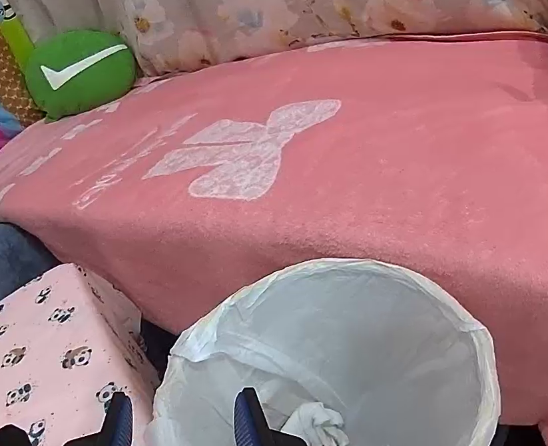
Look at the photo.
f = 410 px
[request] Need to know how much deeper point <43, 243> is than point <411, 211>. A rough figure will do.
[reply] 403 mm
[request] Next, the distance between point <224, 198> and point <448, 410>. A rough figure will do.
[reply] 304 mm
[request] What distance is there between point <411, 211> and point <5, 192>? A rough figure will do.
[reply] 791 mm
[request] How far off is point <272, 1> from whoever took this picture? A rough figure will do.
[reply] 889 mm
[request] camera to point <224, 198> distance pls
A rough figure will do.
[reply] 441 mm
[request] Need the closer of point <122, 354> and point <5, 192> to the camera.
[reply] Point <122, 354>
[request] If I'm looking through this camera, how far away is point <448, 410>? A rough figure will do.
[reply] 305 mm
